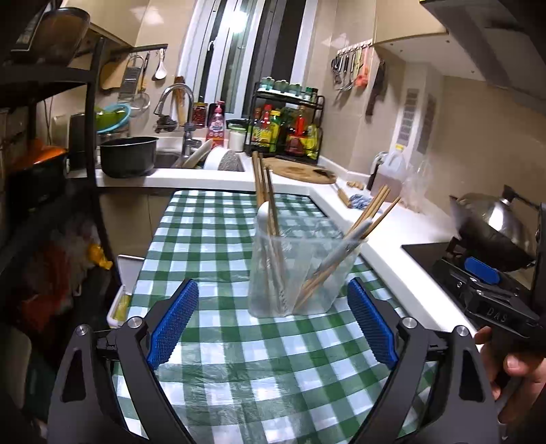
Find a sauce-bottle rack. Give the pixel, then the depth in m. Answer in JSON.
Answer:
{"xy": [287, 126], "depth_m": 1.094}

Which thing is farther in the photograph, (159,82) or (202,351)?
(159,82)

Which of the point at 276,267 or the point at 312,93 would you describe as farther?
the point at 312,93

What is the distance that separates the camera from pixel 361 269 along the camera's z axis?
1.476 feet

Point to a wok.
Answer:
[491, 229]

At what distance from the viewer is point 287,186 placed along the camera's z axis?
2.464 ft

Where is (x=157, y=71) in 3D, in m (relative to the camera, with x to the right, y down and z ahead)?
(-0.648, -0.845, 0.813)

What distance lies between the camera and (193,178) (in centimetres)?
65.3

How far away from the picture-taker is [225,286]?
34.6 centimetres

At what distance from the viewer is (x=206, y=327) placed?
0.264 metres

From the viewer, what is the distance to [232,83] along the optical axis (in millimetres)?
1072

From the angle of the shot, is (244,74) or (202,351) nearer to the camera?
(202,351)

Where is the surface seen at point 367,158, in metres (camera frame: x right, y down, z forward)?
(0.436, -0.298, 0.880)

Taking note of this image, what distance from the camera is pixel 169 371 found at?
18.8 cm

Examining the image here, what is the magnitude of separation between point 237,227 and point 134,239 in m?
0.501

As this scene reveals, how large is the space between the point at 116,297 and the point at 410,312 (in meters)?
1.008

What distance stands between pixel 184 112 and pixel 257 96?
1.425 ft

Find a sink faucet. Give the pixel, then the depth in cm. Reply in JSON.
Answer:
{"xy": [189, 109], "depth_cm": 89.1}

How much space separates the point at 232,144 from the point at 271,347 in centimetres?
106.5

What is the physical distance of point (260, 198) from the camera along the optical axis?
248 millimetres
